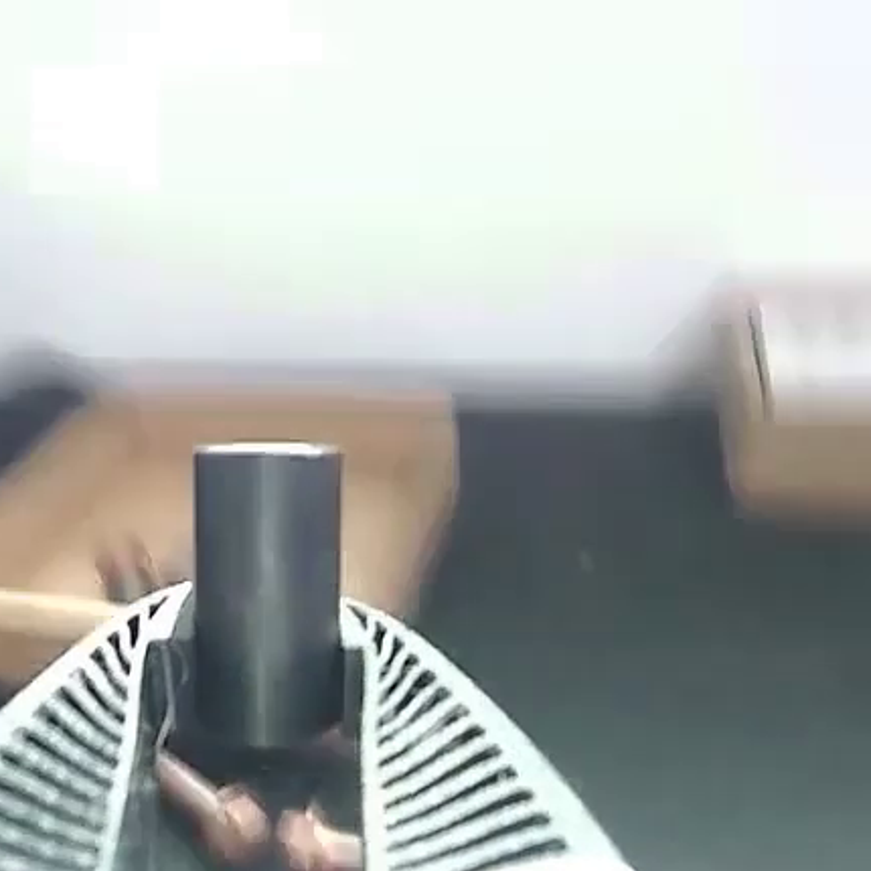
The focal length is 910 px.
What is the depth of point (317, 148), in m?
0.462
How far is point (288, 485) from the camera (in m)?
0.109
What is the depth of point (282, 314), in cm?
51.5
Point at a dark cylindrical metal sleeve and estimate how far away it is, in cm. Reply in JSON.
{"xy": [266, 535], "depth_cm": 10.8}
